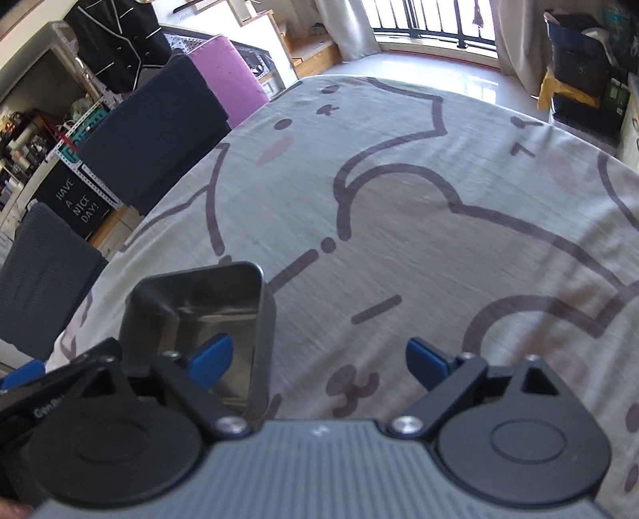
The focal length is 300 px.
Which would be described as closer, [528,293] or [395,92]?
[528,293]

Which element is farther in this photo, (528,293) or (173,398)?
(528,293)

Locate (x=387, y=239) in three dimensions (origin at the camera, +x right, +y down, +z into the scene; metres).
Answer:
(0.050, -0.023, 0.213)

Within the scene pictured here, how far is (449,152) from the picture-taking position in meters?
0.233

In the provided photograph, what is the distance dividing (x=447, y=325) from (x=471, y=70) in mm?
2216

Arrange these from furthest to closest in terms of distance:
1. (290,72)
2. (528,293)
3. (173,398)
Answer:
(290,72), (528,293), (173,398)

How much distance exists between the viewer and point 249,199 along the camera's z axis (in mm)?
285

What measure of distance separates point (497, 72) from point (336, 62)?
1297 mm

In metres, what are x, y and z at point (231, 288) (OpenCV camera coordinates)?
(-0.061, 0.012, 0.202)

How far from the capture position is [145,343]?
0.213 metres

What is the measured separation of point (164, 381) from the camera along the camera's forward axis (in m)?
0.071

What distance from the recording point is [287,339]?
201 mm

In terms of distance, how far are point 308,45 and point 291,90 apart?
2.255 metres

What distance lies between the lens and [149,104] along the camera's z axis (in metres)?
0.565

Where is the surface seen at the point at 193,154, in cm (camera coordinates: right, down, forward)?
(-35.2, -32.8, 73.8)

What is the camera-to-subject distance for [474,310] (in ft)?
0.550

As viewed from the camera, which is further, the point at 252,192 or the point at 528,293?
the point at 252,192

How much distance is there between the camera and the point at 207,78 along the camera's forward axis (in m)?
1.276

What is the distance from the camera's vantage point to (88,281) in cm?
62.0

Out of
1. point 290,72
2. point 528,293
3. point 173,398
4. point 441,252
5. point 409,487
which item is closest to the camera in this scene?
point 409,487

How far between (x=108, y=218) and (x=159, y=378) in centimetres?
193.8

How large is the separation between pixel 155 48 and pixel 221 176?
5.013ft

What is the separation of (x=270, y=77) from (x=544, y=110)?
181.0 centimetres
